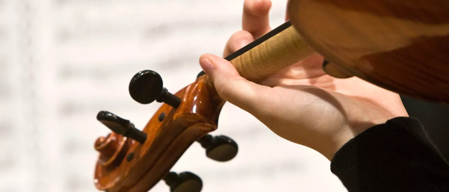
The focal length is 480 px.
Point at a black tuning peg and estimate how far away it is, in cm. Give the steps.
Pixel: (151, 89)
Opposite edges: (131, 79), (180, 103)
Span in pixels = sqrt((180 - 131)**2 + (103 - 79)**2) = 55 px
Actual span ~ 3.7 cm
Distance = focal length * actual span / span in pixels = 480 * 3.7 / 55 = 32.3 cm
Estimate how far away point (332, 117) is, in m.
0.297
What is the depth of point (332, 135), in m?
0.298
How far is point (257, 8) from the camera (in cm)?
37.5
